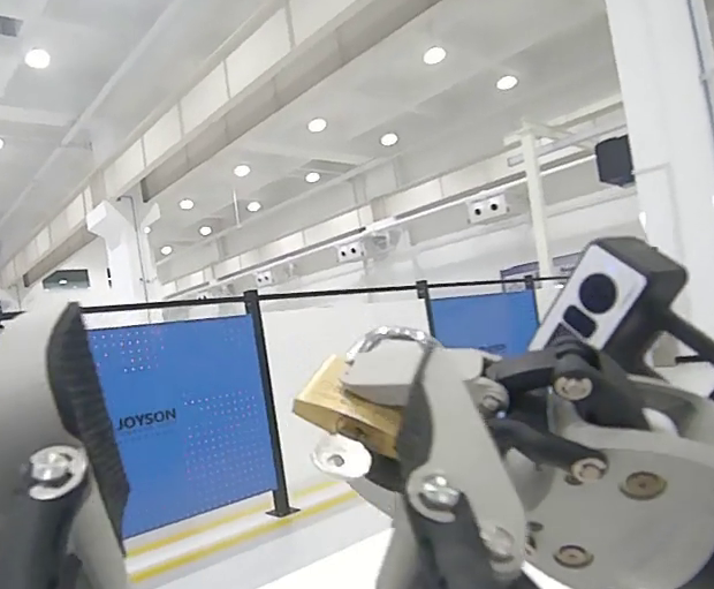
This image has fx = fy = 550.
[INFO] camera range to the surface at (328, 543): 224 cm
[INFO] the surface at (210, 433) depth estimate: 248 cm
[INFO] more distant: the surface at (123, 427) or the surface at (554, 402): the surface at (123, 427)
